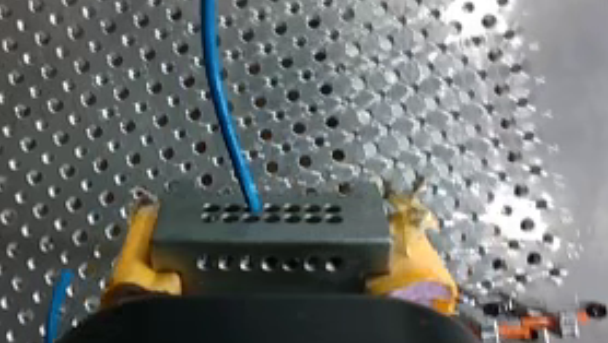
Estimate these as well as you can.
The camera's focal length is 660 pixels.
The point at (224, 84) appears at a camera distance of 40.3 centimetres.
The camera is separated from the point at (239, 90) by 40.6 centimetres.
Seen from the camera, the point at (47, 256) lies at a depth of 40.4 centimetres.
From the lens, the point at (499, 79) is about 41.1 centimetres away.
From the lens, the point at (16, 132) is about 40.7 centimetres away.
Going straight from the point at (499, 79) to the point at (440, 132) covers 4.7 centimetres.
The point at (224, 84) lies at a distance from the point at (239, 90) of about 1.0 centimetres.
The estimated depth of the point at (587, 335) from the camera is 40.4 centimetres.
